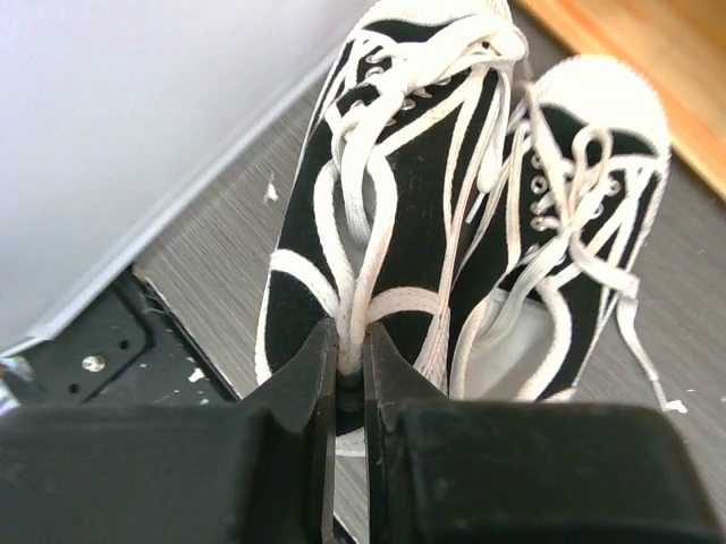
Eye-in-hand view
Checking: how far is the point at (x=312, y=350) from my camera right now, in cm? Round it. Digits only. 11
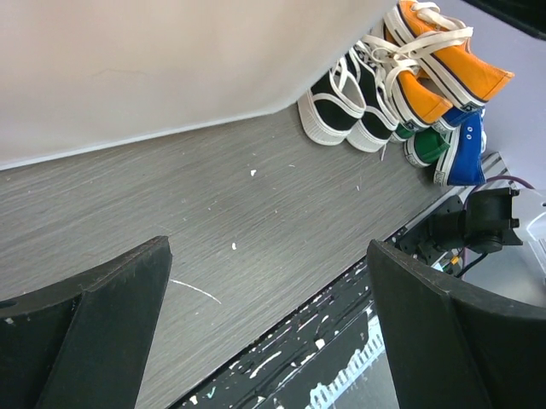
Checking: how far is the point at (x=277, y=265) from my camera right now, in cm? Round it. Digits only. 45
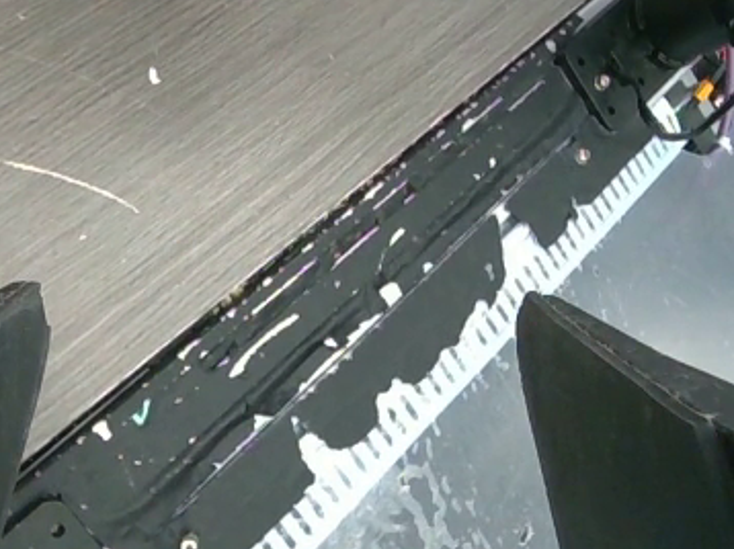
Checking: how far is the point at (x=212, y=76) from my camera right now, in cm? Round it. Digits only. 42
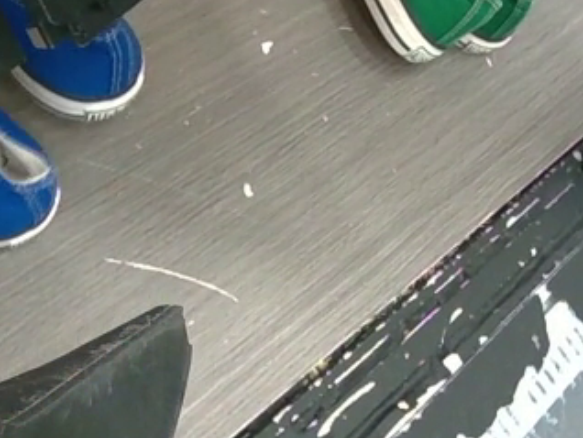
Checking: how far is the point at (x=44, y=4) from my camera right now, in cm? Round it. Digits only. 28
